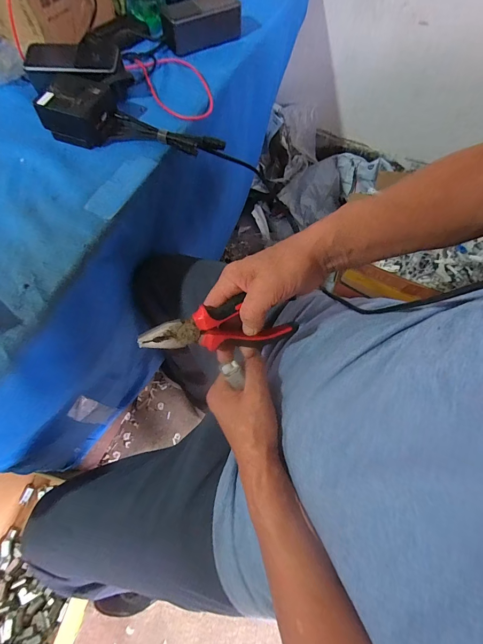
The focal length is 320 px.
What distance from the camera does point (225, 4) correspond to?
0.526 metres

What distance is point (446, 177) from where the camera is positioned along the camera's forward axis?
29.6 cm

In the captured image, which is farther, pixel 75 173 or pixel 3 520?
pixel 3 520

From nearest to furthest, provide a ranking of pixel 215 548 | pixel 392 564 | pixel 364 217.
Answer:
pixel 392 564 → pixel 364 217 → pixel 215 548

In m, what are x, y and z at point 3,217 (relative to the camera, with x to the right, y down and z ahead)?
(-0.292, -0.129, 0.396)

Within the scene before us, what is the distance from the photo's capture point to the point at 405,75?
0.778 metres

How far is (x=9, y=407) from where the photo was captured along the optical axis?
1.160ft

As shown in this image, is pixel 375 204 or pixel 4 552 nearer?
pixel 375 204

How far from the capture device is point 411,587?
0.212 m

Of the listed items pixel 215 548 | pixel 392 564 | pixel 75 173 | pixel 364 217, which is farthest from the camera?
pixel 75 173

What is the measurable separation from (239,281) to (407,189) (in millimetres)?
178

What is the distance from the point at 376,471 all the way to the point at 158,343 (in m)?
0.208

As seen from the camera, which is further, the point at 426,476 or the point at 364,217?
the point at 364,217

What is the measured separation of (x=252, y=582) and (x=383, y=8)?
1047mm

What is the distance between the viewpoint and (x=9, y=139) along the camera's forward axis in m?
0.455

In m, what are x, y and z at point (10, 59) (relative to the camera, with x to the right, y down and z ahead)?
(-0.358, -0.406, 0.500)

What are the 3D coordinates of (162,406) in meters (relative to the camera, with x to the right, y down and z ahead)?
(-0.227, 0.242, 0.930)

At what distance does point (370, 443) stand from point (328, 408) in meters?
0.046

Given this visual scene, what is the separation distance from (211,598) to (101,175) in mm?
514

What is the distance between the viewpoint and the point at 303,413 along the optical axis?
0.293 m

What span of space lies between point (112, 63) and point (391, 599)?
659 millimetres

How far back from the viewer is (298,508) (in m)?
0.287

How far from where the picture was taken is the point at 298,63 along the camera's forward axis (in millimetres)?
831
